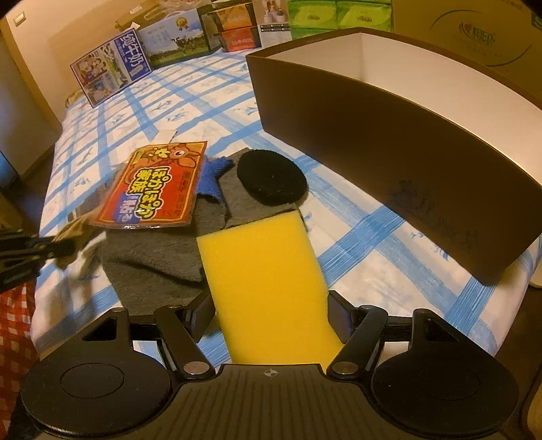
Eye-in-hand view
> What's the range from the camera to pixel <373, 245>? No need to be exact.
0.21 m
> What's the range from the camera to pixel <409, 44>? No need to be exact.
0.27 m
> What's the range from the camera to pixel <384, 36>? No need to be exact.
0.29 m
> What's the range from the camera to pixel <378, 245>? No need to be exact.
0.21 m
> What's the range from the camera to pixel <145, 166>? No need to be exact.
0.27 m
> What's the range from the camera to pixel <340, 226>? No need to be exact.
0.23 m
